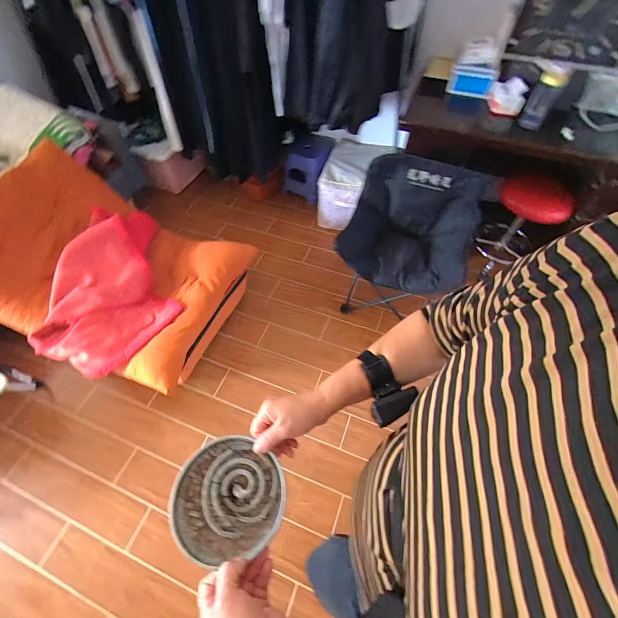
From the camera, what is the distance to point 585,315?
0.20 m

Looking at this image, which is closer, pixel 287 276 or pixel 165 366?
pixel 165 366

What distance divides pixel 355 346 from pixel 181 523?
126.1cm

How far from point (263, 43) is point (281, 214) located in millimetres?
886

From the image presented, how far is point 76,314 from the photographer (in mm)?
1306

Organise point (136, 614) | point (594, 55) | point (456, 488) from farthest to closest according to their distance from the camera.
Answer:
point (594, 55)
point (136, 614)
point (456, 488)

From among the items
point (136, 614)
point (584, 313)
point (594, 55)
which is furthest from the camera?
point (594, 55)

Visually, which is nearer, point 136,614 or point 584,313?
point 584,313

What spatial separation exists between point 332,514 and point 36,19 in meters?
2.99

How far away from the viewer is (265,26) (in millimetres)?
1376

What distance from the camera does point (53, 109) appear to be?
172.5cm

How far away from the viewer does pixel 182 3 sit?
1565 millimetres

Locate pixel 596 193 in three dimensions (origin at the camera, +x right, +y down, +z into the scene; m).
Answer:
(1.165, -0.469, 1.279)

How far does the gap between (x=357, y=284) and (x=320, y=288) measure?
0.22 m

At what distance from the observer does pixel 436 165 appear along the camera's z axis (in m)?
1.29

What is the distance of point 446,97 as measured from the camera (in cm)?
142.9

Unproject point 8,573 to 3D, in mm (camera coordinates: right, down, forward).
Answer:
(-1039, 916, 1095)

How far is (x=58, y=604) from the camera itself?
105.9cm

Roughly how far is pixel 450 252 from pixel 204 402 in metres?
1.27

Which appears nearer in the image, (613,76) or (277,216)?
(613,76)

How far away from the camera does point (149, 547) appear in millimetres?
1129

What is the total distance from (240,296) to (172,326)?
469mm

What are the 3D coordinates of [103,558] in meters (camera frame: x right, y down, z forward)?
(-0.725, 0.880, 1.113)
